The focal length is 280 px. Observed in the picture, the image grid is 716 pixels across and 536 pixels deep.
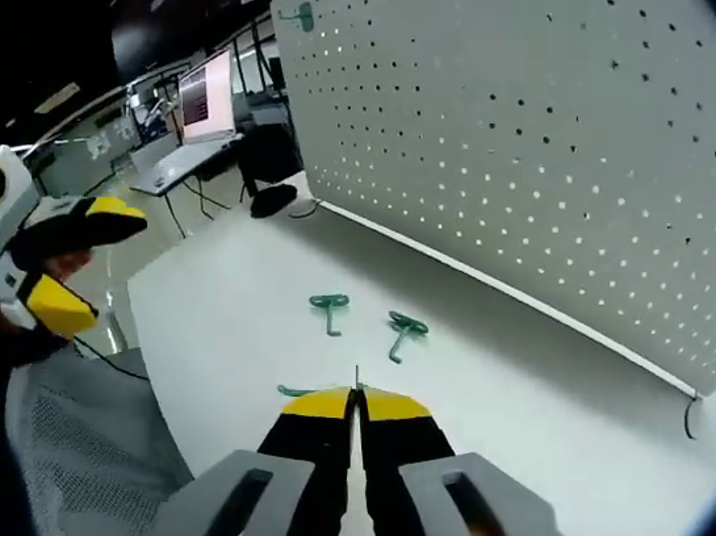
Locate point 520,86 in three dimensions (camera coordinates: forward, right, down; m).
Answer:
(0.154, 0.129, -0.140)

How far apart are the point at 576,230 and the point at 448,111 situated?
0.160 m

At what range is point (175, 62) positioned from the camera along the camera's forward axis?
364.8 centimetres

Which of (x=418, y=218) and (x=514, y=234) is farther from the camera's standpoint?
(x=418, y=218)

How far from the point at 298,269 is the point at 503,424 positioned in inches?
11.91

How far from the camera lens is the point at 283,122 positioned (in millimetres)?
2266

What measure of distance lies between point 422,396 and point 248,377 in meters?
0.171

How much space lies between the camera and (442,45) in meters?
0.176

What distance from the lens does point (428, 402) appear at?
21.7 centimetres

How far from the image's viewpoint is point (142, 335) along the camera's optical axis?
0.998 feet

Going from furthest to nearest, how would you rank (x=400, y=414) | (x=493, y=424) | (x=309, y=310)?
(x=309, y=310) > (x=493, y=424) > (x=400, y=414)

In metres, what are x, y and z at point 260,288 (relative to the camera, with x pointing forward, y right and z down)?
(0.349, -0.127, 0.027)

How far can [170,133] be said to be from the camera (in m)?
3.043

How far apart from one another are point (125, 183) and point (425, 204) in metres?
5.719

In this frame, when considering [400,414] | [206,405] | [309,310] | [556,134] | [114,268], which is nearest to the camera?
[400,414]

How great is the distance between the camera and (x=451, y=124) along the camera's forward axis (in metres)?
0.225

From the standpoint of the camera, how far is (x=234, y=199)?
2.446 meters

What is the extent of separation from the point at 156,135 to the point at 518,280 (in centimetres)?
480.3

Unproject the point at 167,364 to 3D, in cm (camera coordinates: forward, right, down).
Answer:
(26.9, -23.3, 12.2)

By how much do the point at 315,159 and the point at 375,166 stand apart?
0.426ft

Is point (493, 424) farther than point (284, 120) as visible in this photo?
No

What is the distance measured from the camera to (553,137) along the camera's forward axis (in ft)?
0.527
